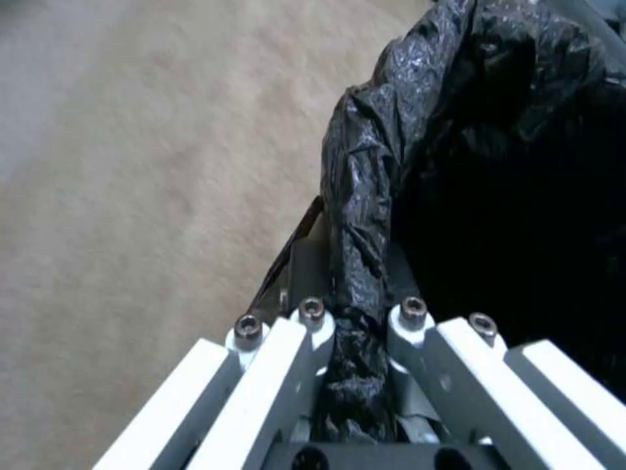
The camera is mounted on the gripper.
the spot at (152, 141) range from camera: 0.487 metres
the spot at (438, 341) camera distance: 0.079 metres
the spot at (68, 138) vs the spot at (162, 422) farther: the spot at (68, 138)
the spot at (26, 164) depth from viewpoint: 0.394 metres
the spot at (310, 270) ↔ the spot at (26, 164) distance: 0.465 metres
